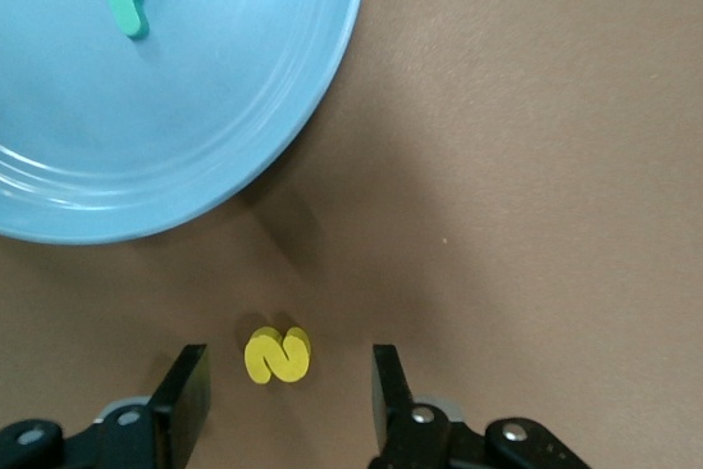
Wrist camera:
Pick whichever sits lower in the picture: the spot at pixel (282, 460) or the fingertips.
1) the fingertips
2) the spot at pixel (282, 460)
2
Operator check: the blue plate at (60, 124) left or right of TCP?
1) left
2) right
1
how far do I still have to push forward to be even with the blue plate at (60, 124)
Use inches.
0.9in
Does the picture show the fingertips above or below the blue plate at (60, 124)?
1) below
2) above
1
